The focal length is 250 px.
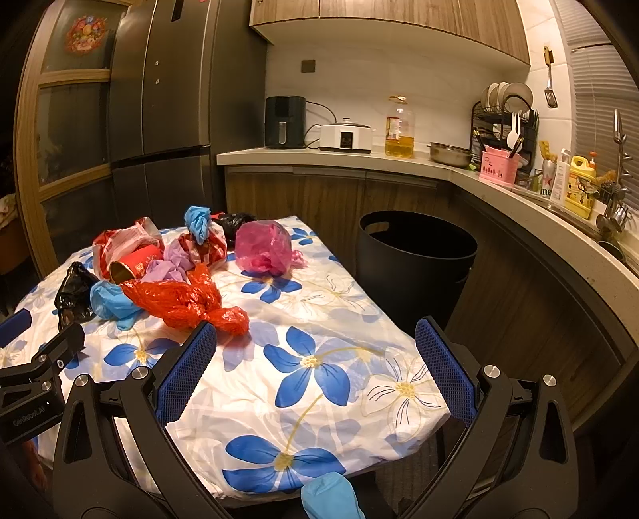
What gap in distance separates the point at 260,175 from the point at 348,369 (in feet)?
3.006

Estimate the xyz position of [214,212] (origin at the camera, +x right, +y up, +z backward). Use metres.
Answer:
(-0.456, 0.183, -1.009)

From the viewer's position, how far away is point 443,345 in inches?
3.27

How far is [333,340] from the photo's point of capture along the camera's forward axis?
0.270 meters

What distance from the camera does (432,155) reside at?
1.157m

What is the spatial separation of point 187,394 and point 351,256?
102.5cm

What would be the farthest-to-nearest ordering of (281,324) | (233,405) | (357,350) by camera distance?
1. (281,324)
2. (357,350)
3. (233,405)

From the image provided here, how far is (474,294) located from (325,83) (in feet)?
4.479

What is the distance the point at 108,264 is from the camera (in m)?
0.296

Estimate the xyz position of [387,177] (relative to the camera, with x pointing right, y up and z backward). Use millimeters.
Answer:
(279, 302, -899)

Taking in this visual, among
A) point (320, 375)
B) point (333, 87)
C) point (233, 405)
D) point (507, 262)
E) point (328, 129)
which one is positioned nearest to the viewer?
point (233, 405)

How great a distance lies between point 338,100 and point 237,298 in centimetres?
137.1

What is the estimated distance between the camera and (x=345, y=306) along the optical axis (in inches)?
13.24

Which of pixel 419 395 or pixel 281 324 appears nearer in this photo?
pixel 419 395

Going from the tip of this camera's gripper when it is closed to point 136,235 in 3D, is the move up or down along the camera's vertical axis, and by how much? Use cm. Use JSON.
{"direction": "up", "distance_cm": 6.8}

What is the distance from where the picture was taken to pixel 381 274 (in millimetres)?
364

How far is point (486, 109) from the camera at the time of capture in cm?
92.2

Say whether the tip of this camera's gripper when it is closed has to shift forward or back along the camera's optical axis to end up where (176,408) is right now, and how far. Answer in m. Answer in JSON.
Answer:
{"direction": "back", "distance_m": 0.065}

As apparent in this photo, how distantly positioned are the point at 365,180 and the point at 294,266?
2.052 feet

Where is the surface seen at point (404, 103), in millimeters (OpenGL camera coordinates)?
(459, 780, -1029)

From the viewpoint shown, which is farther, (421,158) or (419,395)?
(421,158)

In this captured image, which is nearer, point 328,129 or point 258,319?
point 258,319

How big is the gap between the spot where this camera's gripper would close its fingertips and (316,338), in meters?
0.158

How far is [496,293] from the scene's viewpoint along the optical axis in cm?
48.4

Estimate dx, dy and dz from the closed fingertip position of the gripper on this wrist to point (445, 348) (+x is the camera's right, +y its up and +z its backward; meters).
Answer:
(0.050, -0.001, 0.048)

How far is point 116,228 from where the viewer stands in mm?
1110

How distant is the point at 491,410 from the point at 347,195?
95.8 centimetres
